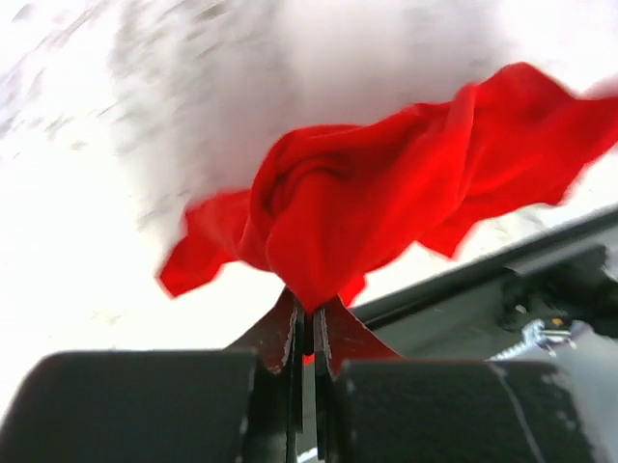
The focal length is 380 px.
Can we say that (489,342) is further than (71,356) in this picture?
Yes

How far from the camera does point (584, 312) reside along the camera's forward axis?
1.548ft

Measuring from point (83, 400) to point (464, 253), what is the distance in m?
0.477

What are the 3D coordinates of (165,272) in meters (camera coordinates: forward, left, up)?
(0.329, 0.130, -0.034)

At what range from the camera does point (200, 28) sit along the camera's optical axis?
0.304 meters

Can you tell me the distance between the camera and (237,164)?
337 mm

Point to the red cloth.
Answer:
[386, 203]

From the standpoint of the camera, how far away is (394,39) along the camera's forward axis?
1.214 feet

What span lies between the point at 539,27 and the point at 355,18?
0.795ft

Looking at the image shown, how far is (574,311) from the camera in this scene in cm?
49.0

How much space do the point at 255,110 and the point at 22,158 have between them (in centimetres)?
18.1

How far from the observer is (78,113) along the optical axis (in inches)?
11.18

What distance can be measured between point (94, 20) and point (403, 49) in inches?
10.69

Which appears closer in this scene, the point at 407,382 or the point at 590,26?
the point at 407,382

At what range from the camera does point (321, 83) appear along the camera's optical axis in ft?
1.152

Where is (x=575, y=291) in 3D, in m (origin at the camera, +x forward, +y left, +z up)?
(0.484, -0.339, -0.076)

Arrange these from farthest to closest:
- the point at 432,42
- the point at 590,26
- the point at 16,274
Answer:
the point at 590,26 → the point at 432,42 → the point at 16,274

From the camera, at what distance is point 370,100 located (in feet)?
1.225
